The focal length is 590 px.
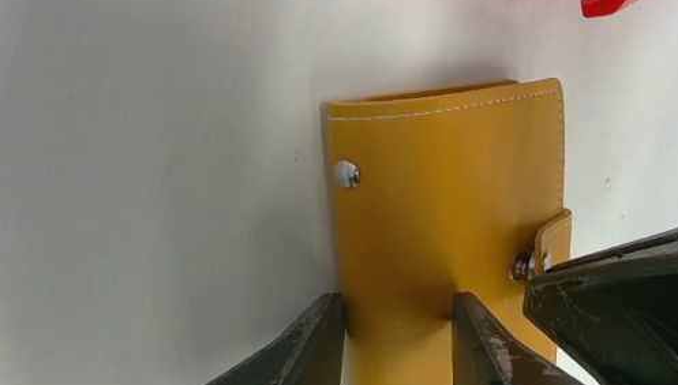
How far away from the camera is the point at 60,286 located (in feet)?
0.381

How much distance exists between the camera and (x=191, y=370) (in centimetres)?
13.3

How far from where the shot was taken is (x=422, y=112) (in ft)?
0.440

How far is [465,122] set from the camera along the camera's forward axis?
140 mm

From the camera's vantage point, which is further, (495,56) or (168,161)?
(495,56)

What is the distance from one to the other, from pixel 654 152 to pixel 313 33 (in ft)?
0.549

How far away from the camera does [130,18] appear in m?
0.117

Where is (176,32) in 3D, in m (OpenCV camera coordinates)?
(-0.031, -0.031, 0.122)

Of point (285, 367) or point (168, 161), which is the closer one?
point (285, 367)

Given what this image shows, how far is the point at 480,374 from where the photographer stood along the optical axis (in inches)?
3.50

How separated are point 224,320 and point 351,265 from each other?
32mm

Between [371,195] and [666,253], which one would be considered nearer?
[666,253]

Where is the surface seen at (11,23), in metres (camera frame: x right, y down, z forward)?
(-0.054, -0.028, 0.107)

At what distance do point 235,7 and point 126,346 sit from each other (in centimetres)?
7.3

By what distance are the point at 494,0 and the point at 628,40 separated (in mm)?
75

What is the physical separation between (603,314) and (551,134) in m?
0.057

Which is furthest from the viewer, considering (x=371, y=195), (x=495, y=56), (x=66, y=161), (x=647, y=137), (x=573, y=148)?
(x=647, y=137)

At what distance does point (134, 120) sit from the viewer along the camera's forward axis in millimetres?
120

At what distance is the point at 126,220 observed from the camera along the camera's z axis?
0.121 meters

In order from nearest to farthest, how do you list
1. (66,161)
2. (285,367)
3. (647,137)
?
(285,367), (66,161), (647,137)

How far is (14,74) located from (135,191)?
0.094ft

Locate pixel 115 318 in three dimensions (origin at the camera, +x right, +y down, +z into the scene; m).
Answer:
(-0.045, 0.026, 0.122)

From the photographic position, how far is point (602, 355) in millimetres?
132
